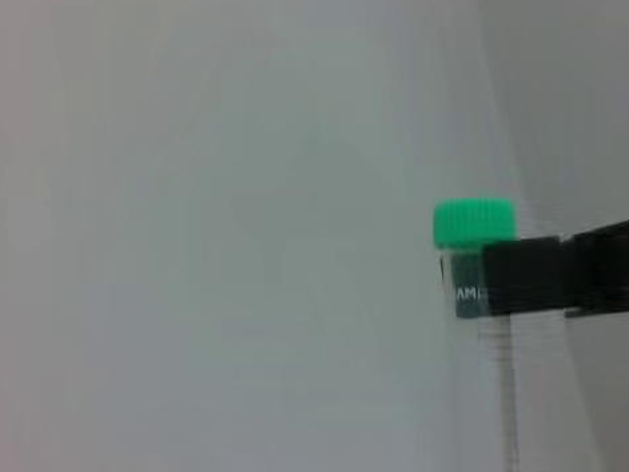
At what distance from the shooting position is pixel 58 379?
34.3 centimetres

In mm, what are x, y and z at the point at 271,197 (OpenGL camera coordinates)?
(-25, 23, -471)

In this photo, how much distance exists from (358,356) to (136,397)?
172 mm

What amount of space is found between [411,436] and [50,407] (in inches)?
10.52

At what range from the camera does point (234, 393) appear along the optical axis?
0.419 meters

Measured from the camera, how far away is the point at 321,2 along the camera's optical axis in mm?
552

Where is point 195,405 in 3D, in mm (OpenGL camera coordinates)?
(-59, -84, -397)

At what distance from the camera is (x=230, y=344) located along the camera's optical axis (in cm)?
42.3

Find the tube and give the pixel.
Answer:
(498, 408)

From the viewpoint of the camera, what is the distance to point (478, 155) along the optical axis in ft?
2.228

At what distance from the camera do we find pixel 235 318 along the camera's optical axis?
0.430m

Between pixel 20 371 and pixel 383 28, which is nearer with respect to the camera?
pixel 20 371

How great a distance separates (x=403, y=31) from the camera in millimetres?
630

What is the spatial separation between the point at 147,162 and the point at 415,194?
24.7 cm

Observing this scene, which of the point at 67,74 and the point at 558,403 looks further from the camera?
the point at 558,403

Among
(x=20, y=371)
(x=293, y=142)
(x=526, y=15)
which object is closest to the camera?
(x=20, y=371)

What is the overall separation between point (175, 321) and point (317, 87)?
20.3 centimetres

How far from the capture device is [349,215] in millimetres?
528
